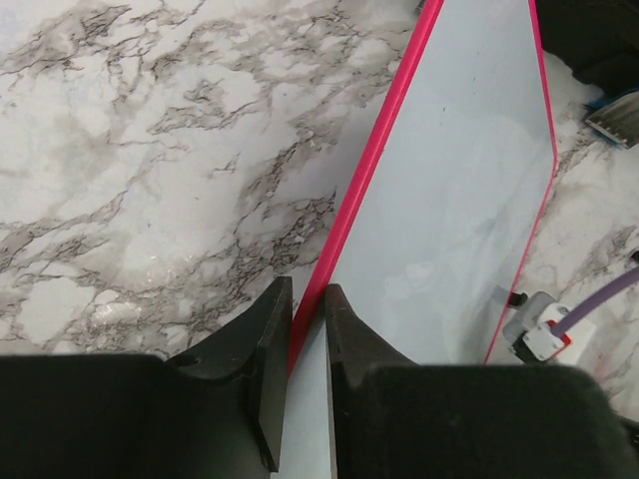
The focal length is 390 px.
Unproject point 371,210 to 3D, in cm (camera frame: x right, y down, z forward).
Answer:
(2.1, -1.4, 16.5)

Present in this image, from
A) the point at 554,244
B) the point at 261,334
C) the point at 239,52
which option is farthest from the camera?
the point at 554,244

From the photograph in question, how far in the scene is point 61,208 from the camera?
0.992 ft

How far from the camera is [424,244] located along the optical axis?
214 mm

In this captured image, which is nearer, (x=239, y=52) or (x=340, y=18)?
(x=239, y=52)

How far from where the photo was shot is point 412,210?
0.634 ft

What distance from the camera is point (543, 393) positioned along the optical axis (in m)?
0.033

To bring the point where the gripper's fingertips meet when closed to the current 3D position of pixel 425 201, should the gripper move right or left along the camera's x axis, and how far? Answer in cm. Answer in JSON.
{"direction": "right", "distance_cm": 6.0}

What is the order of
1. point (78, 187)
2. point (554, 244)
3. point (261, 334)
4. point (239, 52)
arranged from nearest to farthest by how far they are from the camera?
point (261, 334) → point (78, 187) → point (239, 52) → point (554, 244)

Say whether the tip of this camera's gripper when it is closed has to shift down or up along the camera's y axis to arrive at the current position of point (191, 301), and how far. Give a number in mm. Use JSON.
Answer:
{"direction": "down", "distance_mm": 30}

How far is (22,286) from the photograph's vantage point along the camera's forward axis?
29.6 centimetres

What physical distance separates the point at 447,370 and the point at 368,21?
1.301 feet

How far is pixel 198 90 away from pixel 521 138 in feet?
0.862

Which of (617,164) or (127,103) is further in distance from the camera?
(617,164)

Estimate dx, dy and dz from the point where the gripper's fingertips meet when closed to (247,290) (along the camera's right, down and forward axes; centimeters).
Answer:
(-5.9, 2.2, 19.0)

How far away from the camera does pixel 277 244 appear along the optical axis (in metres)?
0.345

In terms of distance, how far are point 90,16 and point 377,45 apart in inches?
9.58

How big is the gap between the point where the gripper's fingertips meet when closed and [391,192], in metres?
0.061

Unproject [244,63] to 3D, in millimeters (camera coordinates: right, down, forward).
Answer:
(-67, -156, 335)

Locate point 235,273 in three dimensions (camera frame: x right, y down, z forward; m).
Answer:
(-0.075, 0.025, 0.336)

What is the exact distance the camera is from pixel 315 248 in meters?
0.354

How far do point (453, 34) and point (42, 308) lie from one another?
337 mm

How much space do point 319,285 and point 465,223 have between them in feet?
0.471

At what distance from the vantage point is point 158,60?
318 mm

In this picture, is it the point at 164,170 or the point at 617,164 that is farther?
the point at 617,164

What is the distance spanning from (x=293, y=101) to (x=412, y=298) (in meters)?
0.216

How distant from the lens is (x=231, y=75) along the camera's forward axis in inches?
13.10
